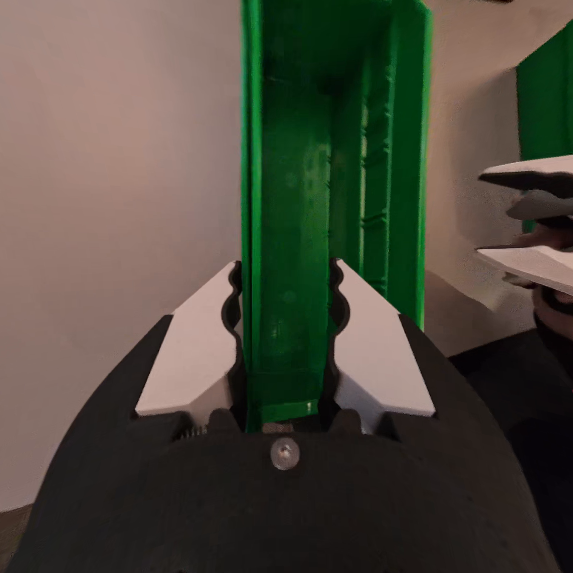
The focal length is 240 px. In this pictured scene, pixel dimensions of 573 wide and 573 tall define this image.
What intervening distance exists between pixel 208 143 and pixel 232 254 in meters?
0.10

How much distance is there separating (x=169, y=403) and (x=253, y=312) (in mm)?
60

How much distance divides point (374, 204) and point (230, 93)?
0.18 metres

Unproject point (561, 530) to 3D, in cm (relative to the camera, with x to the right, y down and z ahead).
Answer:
(30.4, 27.0, 26.6)

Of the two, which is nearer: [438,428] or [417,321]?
[438,428]

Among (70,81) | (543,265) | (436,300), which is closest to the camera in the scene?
(543,265)

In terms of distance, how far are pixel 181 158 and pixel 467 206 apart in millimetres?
349

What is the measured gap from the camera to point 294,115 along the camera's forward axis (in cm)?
19.9

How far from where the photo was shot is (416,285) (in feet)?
0.48

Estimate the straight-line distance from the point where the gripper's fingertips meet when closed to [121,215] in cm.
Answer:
16.0

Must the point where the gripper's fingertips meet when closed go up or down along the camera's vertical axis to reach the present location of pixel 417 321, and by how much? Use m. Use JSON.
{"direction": "down", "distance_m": 0.037}

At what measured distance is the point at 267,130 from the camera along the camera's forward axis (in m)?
0.21

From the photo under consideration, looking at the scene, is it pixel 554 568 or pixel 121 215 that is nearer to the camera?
pixel 554 568

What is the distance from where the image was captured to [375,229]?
17.3 cm

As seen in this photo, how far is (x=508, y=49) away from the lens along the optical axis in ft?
1.07

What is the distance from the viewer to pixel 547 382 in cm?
39.2

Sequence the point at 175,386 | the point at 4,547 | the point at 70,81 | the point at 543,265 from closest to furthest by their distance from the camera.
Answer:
the point at 175,386
the point at 543,265
the point at 70,81
the point at 4,547

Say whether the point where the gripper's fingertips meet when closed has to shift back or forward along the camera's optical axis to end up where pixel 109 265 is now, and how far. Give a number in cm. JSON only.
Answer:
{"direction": "forward", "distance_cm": 5.5}

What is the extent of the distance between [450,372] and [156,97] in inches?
11.35

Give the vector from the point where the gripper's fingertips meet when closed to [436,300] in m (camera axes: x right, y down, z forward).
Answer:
(0.194, 0.034, 0.159)

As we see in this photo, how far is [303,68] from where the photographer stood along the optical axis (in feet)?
0.62

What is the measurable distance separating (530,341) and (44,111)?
2.096ft

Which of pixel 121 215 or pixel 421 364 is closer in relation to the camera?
pixel 421 364

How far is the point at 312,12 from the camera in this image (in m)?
0.15

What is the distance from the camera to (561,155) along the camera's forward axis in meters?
0.30

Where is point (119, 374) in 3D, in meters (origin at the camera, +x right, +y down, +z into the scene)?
(-0.048, 0.025, 0.069)

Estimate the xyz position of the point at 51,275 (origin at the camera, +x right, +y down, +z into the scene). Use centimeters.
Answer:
(-19.1, -0.9, 19.6)
